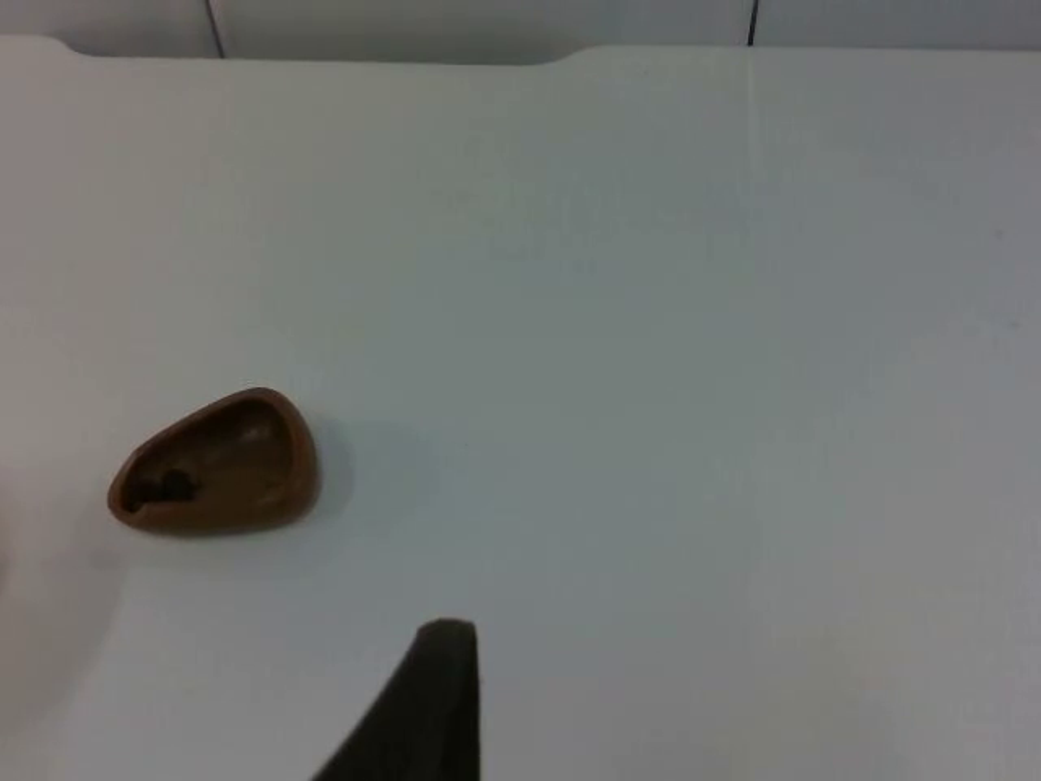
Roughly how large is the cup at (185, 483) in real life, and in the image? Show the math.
True size ≈ 9.5 cm
Opposite edges: (109, 509), (314, 441)
Size in the image = √((314 − 109)² + (509 − 441)²) = 216 px
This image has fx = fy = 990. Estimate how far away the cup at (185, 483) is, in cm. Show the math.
Depth = focal length × true size / size in the image = 990 × 9.5 / 216 = 43.5 cm
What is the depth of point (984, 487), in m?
0.461
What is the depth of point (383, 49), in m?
0.750
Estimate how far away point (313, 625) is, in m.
0.430
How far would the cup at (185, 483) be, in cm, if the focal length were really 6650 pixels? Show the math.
Depth = focal length × true size / size in the image = 6650 × 9.5 / 216 = 292.5 cm
